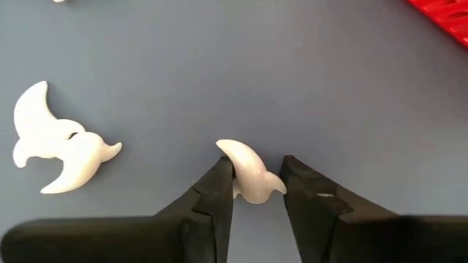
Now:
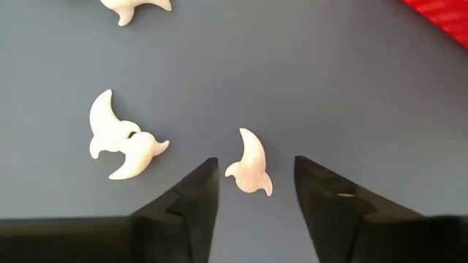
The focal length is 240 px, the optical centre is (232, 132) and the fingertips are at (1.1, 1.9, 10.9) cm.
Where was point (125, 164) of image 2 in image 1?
[63, 174]
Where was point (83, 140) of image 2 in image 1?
[5, 144]
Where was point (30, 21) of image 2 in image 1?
out of view
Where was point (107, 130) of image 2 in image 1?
[40, 131]
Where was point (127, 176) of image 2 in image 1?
[66, 189]
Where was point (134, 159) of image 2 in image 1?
[75, 167]
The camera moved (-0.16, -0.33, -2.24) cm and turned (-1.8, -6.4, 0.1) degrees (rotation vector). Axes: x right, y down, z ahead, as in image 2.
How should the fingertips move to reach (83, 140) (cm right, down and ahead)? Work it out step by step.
Match in image 1: (5, 144)
Lens distortion: small
Without the rotation = (5, 144) rotated by (1.8, 6.4, -0.1) degrees = (51, 136)
Disparity in x = 51 - 83 = -32 px
Pixels from centre = 51 - 232 = -181 px
Depth = (focal length * move right - pixels from centre * move ahead) / disparity = (240 * (-0.16) - (-181) * (-2.24)) / (-32) = (-38.4 - 405.44) / (-32) = -443.84 / (-32) = 13.9 cm
Right of the camera = (x - centre x) * depth / focal length = (83 - 232) * 13.9 / 240 = -8.6 cm
Down from the camera = (y - centre y) * depth / focal length = (140 - 132) * 13.9 / 240 = 0.5 cm
From the fingertips = (right, down, depth) - fingertips = (-8.6, 0.5, 13.9) - (1.1, 1.9, 10.9) = (-9.7, -1.4, 3.0) cm
Between the fingers? no
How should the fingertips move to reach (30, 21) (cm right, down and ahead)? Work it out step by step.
Match in image 1: out of view, so can't triangulate
Estimated depth ~ 12.3 cm
Right of the camera ~ -10.5 cm
Down from the camera ~ -5.8 cm
From the fingertips = (right, down, depth) - fingertips = (-10.5, -5.8, 12.3) - (1.1, 1.9, 10.9) = (-11.6, -7.7, 1.4) cm
Between the fingers? no
